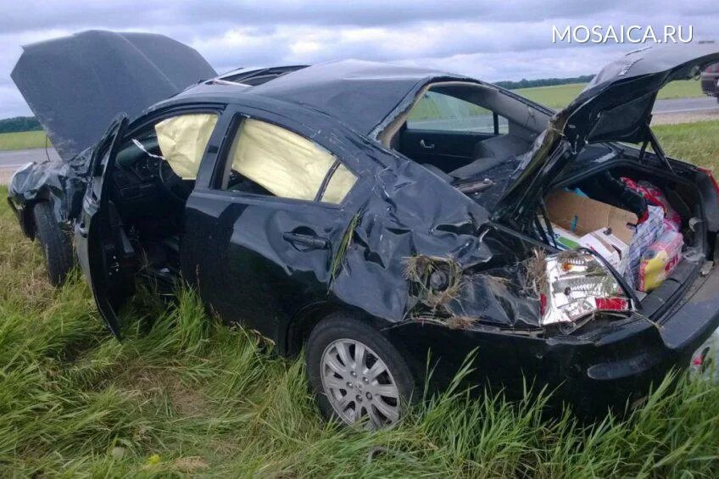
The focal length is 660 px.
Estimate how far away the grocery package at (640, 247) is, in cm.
309.6
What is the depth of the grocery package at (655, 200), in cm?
344.3
